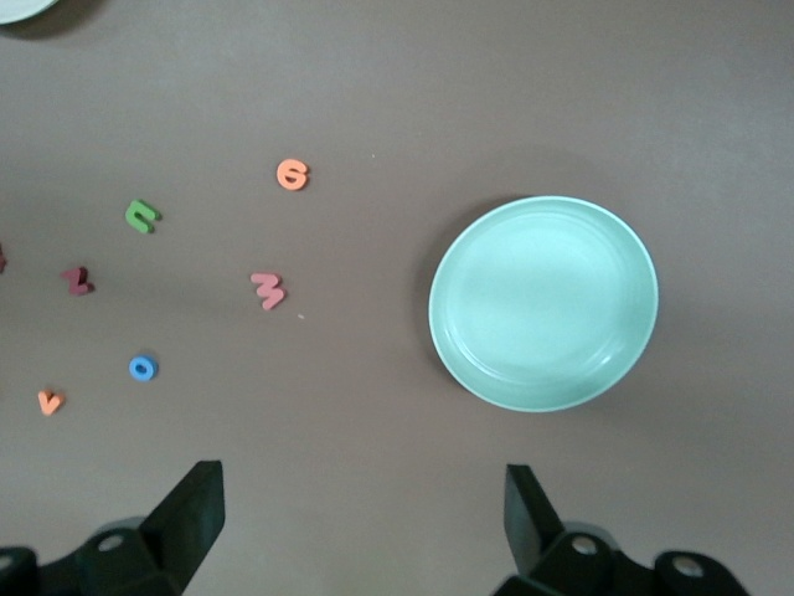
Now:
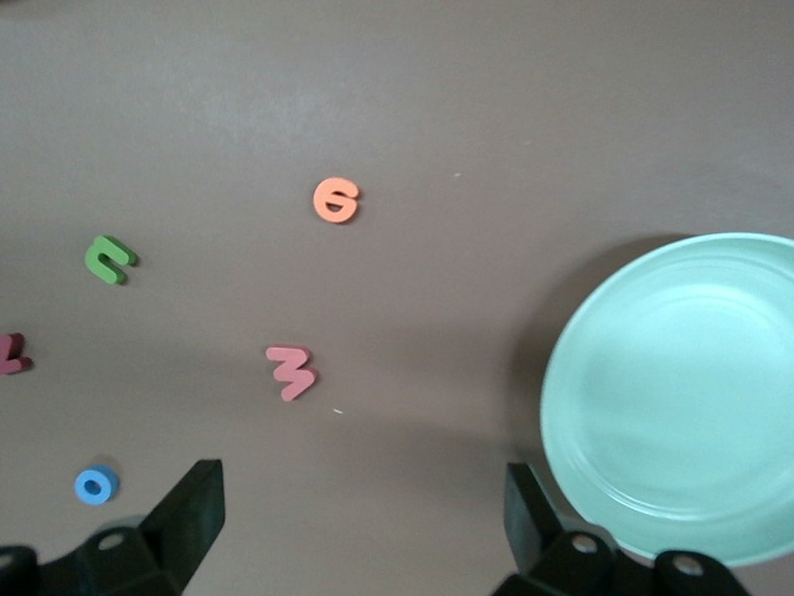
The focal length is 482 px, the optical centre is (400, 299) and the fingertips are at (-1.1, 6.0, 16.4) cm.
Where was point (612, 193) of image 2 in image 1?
[477, 166]
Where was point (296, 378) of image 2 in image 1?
[271, 294]
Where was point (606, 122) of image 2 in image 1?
[474, 117]
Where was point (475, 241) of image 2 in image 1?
[387, 201]
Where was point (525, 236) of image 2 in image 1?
[420, 197]
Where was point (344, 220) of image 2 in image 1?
[298, 188]
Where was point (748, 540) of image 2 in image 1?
[569, 395]
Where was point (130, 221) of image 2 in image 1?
[155, 189]
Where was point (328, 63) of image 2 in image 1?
[282, 78]
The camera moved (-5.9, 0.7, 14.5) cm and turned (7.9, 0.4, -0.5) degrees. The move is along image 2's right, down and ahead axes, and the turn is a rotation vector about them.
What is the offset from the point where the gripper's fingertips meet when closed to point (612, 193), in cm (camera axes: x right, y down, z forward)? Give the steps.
Same point in image 1: (477, 166)
Lens distortion: small
With the camera's turn undone = (477, 166) rotated by (-7.9, -0.4, 0.5) degrees = (472, 236)
Parallax in x = 472 − 612 = -140 px
Pixels from centre = 472 − 400 = 72 px
Depth = (focal length × move right − pixels from centre × move ahead) ÷ parallax = (482 × (-5.9) − 72 × 14.5) ÷ (-140) = (-2843.8 − 1044) ÷ (-140) = -3887.8 ÷ (-140) = 27.8 cm
Right of the camera ≈ 12.3 cm
Down from the camera ≈ -6.2 cm
From the fingertips = (right, down, depth) − fingertips = (12.3, -6.2, 27.8) − (-1.1, 6.0, 16.4) = (13.4, -12.2, 11.4) cm
Between the fingers? no
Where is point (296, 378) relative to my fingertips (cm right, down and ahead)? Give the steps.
Same point in image 1: (271, 294)
Lens distortion: small
With the camera's turn undone = (271, 294) rotated by (-7.9, -0.4, 0.5) degrees = (266, 360)
Parallax in x = 266 − 296 = -30 px
Pixels from centre = 266 − 400 = -134 px
Depth = (focal length × move right − pixels from centre × move ahead) ÷ parallax = (482 × (-5.9) − (-134) × 14.5) ÷ (-30) = (-2843.8 − (-1943)) ÷ (-30) = -900.8 ÷ (-30) = 30.0 cm
Right of the camera = (x − centre x) × depth ÷ focal length = (296 − 400) × 30.0 ÷ 482 = -6.5 cm
Down from the camera = (y − centre y) × depth ÷ focal length = (378 − 299) × 30.0 ÷ 482 = 4.9 cm
From the fingertips = (right, down, depth) − fingertips = (-6.5, 4.9, 30.0) − (-1.1, 6.0, 16.4) = (-5.4, -1.1, 13.6) cm
Between the fingers? no
